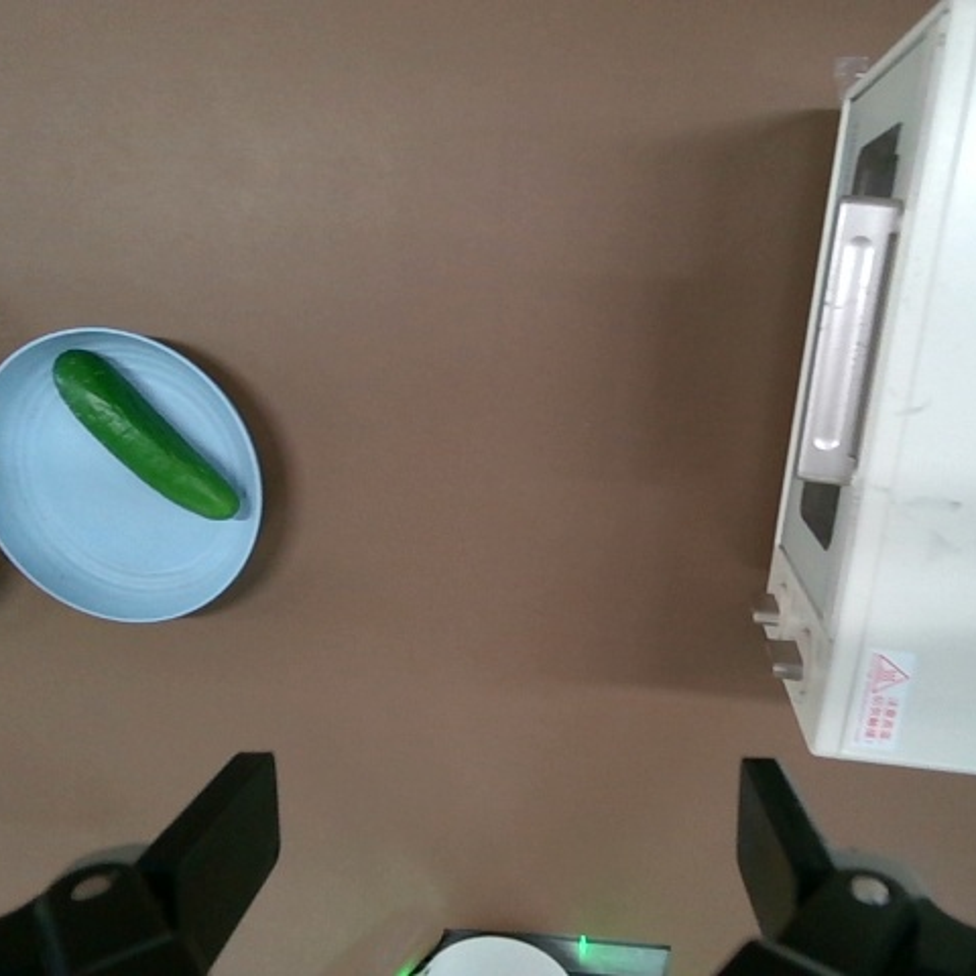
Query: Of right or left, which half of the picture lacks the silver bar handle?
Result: left
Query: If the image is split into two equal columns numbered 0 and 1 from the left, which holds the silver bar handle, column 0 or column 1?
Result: column 1
